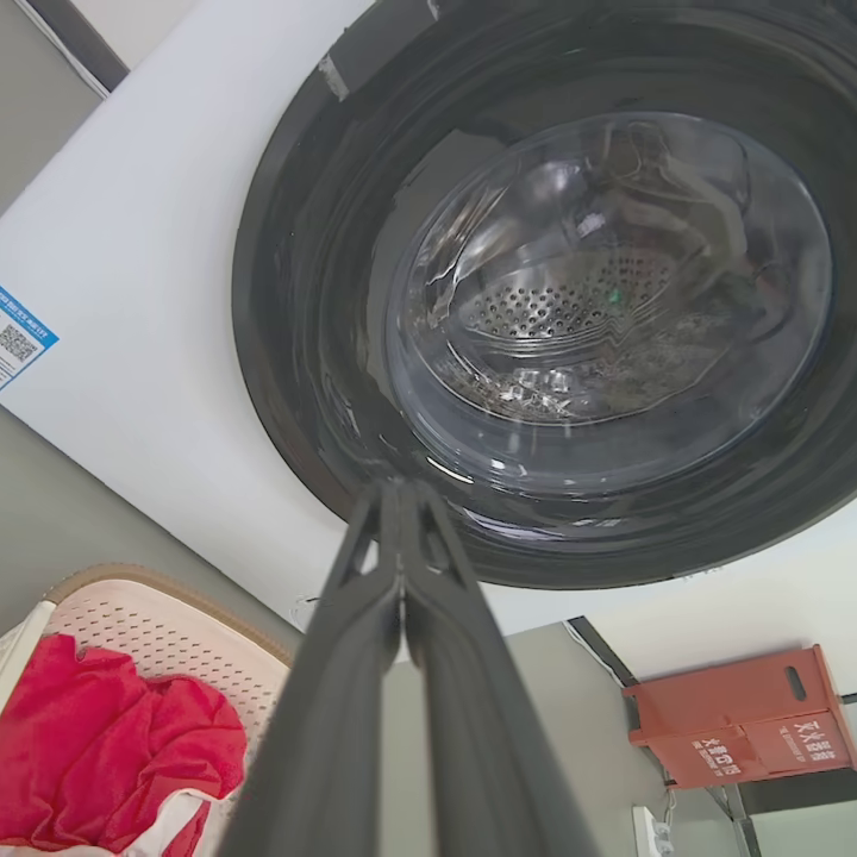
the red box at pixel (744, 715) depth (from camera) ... 121.9 cm
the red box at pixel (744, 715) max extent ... 43.9 cm
